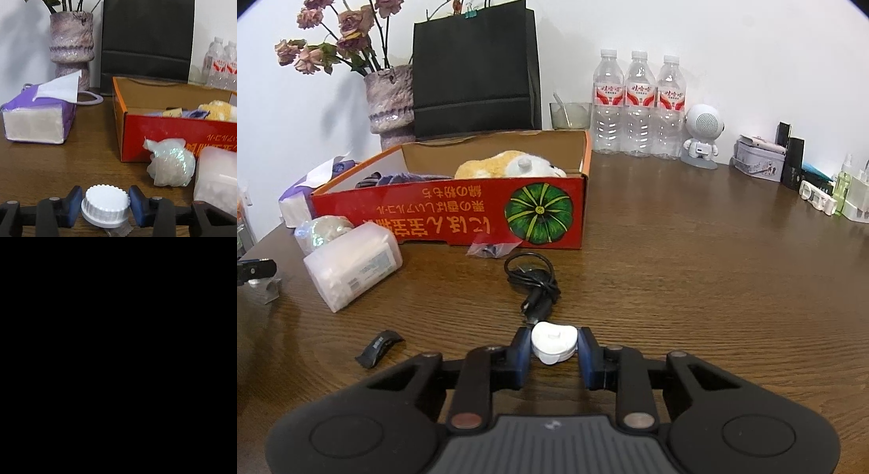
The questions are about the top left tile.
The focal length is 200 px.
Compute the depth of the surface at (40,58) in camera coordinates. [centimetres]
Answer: approx. 61.3 centimetres
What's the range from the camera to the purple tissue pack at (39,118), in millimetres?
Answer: approx. 268 millimetres
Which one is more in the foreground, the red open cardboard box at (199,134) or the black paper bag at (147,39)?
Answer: the red open cardboard box
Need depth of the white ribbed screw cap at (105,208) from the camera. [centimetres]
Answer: approx. 11.6 centimetres
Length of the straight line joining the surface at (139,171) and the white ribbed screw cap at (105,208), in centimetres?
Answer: approx. 13.2 centimetres
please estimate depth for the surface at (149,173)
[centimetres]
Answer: approx. 21.2 centimetres
